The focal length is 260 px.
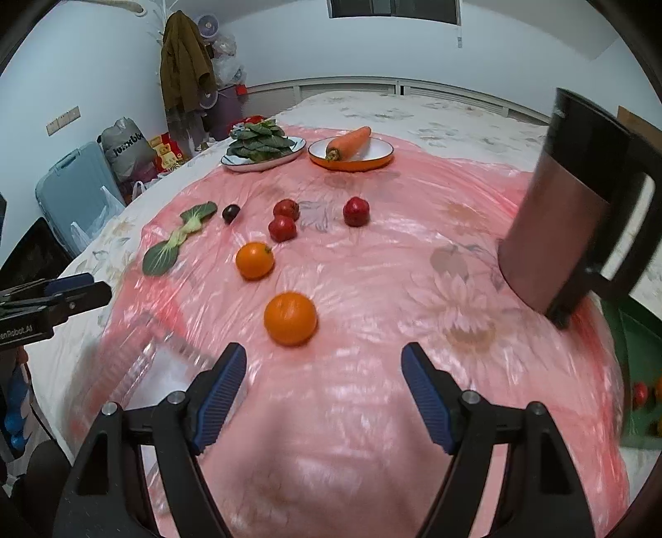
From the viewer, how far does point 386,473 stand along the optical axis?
12.1 centimetres

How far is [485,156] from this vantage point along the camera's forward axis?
0.473 metres

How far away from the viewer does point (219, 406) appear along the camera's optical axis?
77 mm

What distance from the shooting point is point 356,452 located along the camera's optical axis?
135mm

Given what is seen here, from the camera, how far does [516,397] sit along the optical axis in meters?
0.145

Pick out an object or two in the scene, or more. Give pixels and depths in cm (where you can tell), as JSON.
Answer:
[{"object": "green tray", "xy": [637, 372]}, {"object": "red fruits", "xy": [282, 229], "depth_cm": 29.8}]

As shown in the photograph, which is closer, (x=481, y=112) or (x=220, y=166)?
(x=220, y=166)

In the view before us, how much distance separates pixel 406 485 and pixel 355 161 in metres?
0.453

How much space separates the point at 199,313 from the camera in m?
0.239

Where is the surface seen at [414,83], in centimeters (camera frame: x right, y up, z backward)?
(65.3, 139.3, -134.7)

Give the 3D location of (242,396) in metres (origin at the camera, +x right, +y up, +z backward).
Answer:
(-0.063, -0.092, -0.176)

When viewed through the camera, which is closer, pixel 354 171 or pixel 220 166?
pixel 354 171

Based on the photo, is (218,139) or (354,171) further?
(218,139)

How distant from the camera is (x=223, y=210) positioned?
0.331m

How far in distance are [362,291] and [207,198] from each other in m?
0.316

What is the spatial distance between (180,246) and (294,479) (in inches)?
12.11

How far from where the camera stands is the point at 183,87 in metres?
1.127

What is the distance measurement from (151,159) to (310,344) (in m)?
1.690
